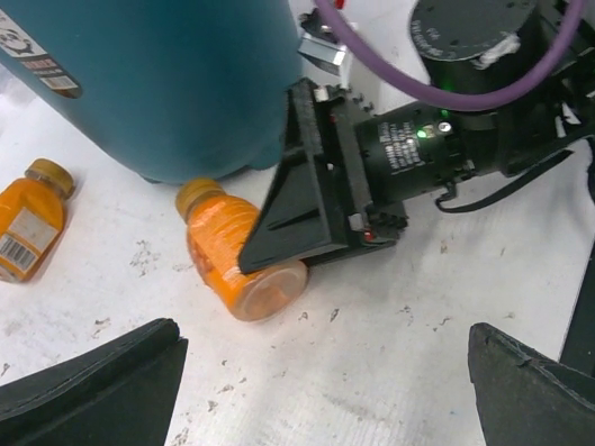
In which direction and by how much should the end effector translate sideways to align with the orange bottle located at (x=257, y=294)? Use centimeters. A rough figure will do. 5 centimeters to the left or so.
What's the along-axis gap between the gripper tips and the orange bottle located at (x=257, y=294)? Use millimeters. About 125 millimeters, forward only.
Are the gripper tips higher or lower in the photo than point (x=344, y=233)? The gripper tips are lower in the photo.
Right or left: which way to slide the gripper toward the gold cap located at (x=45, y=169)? Pretty sure it's left.
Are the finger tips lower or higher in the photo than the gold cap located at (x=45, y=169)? The finger tips are lower in the photo.
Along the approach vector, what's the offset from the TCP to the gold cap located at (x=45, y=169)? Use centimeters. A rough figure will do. Around 29 centimeters forward.
